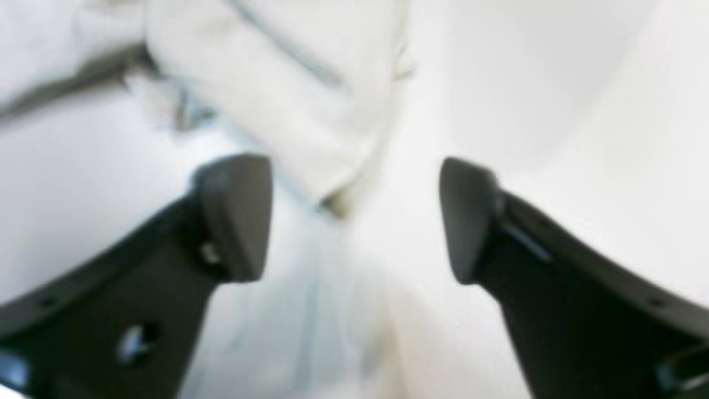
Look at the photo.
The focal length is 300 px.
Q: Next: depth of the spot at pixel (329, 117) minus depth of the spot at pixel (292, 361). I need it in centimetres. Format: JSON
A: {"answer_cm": 3.1}
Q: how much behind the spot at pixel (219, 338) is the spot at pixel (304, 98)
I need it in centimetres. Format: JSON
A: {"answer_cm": 2.8}
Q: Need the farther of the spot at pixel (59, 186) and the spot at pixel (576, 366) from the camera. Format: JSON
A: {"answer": "spot at pixel (59, 186)"}
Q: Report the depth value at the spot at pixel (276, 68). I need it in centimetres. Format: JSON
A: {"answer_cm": 19.5}
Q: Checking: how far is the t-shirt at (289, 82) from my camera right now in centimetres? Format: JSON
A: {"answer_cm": 19.3}
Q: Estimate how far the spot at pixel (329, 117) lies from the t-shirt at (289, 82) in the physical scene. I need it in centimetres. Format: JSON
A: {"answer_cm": 3.5}
